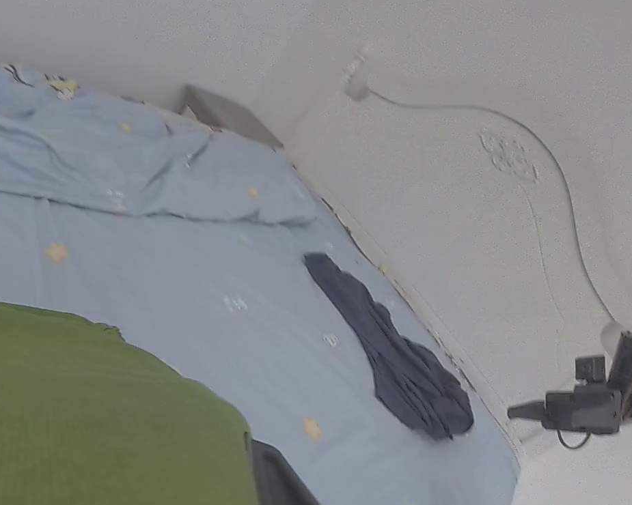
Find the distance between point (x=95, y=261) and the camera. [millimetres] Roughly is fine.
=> 445 millimetres
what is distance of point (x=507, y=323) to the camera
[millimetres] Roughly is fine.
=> 1030 millimetres
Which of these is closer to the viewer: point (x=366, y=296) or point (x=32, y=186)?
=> point (x=32, y=186)
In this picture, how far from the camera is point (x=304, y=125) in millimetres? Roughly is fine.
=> 1518 millimetres
